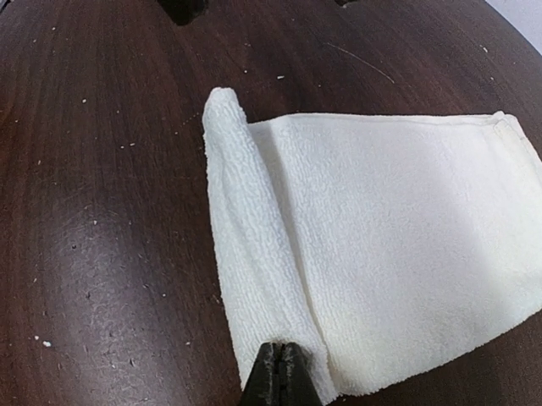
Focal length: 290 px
Ranking the spot at [500, 36] and the spot at [67, 342] by depth, the farther comes out as the spot at [500, 36].
Measured point to point, the spot at [415, 337] and the spot at [290, 279] are six centimetres apart.
The distance from the camera to the spot at [433, 23] is twenty-two centimetres.
From the lens, the spot at [414, 150] is about fourteen centimetres away.
